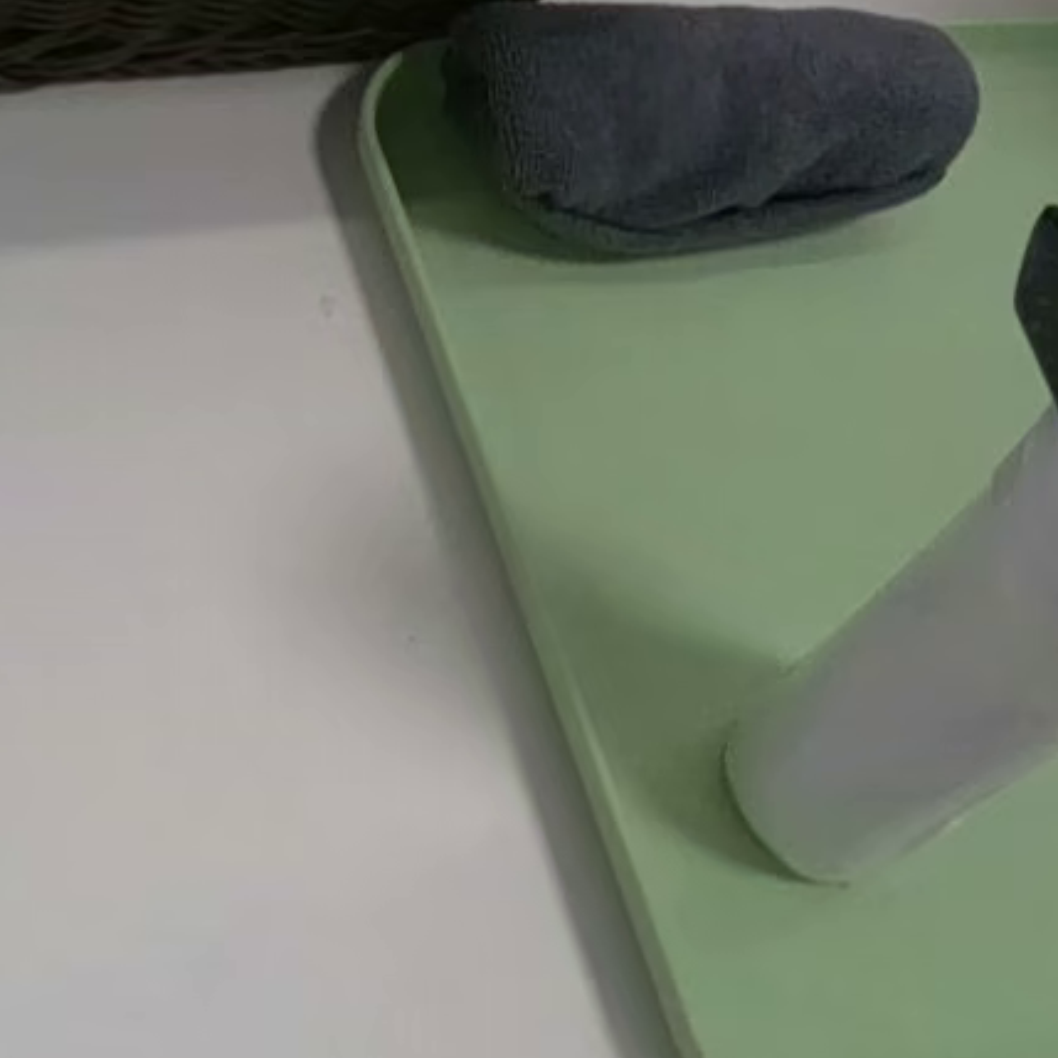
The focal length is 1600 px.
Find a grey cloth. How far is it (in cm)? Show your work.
Position in the image: (691, 131)
Endpoints: (709, 246), (714, 7)
Size in the image = sqrt((714 - 709)**2 + (246 - 7)**2) = 239 px
Physical size ~ 5.7 cm
Distance = focal length * physical size / size in the image = 1600 * 5.7 / 239 = 38.2 cm
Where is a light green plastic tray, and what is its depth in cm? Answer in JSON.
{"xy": [736, 415], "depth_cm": 36.6}
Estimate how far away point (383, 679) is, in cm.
31.2
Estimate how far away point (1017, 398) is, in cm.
38.8
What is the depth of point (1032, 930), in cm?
30.5
